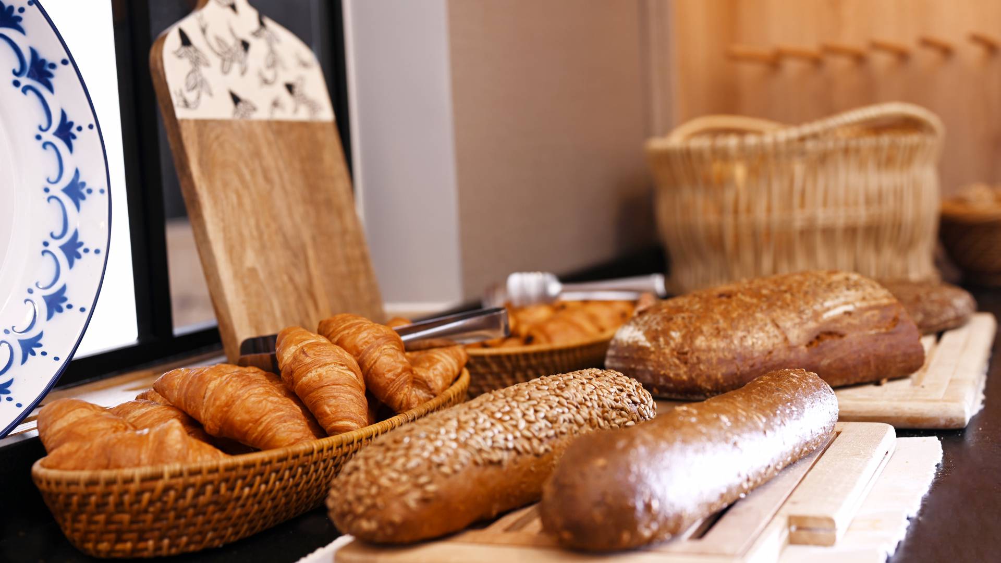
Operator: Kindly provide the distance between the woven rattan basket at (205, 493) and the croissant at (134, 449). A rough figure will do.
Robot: Just about 54mm.
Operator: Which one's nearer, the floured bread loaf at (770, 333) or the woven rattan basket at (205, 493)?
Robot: The woven rattan basket is closer to the camera.
